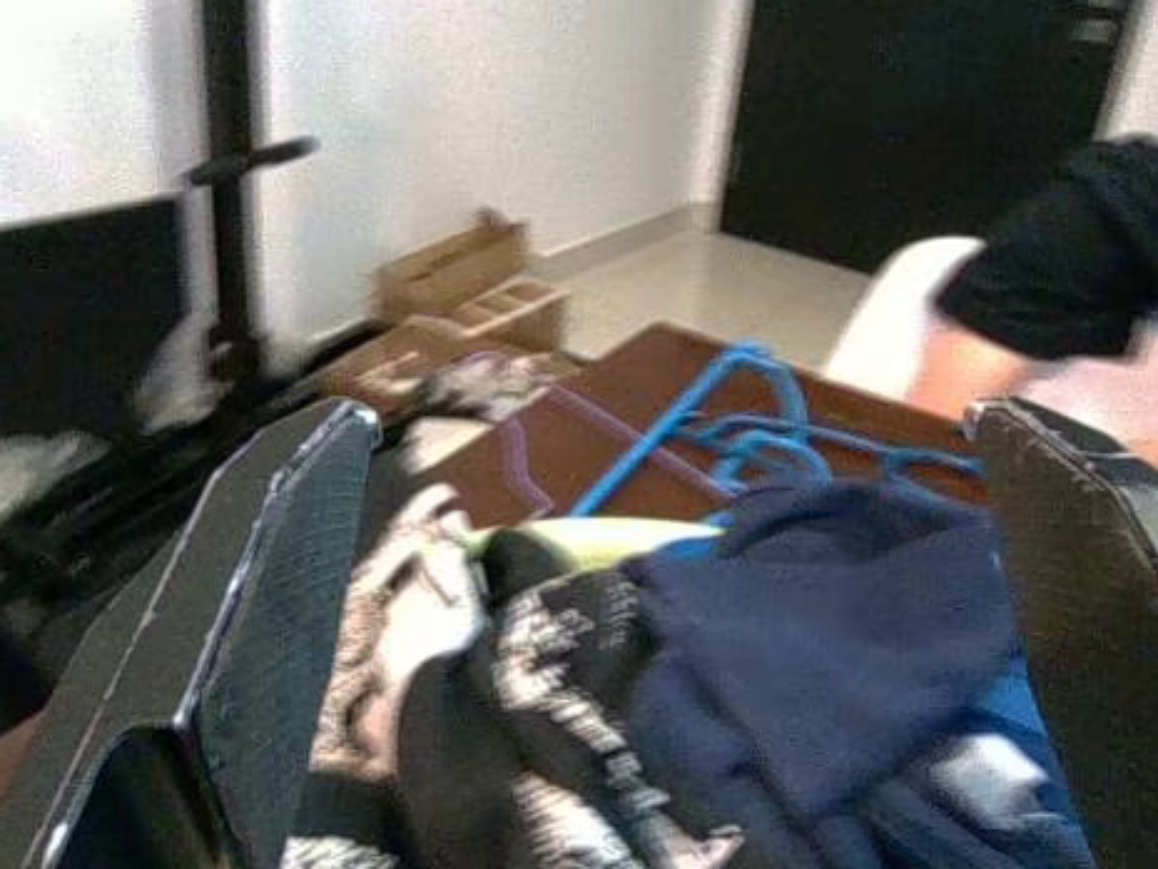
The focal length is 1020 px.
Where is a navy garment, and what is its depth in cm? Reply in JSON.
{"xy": [842, 628], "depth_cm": 29.8}
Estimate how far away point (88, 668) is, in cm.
6.9
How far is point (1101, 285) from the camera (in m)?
0.85
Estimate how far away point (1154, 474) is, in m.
0.09
